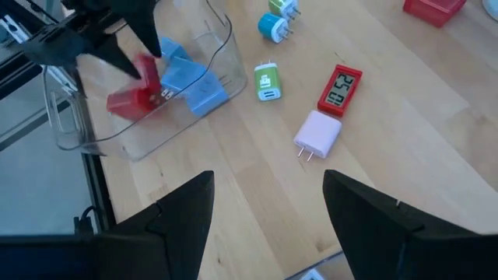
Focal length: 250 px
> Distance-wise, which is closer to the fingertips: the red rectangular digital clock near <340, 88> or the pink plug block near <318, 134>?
the pink plug block
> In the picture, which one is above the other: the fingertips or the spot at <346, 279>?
the fingertips
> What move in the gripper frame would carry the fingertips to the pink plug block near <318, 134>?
right: 7.3 cm; down: 4.4 cm; forward: 18.7 cm
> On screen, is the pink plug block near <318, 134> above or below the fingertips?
above
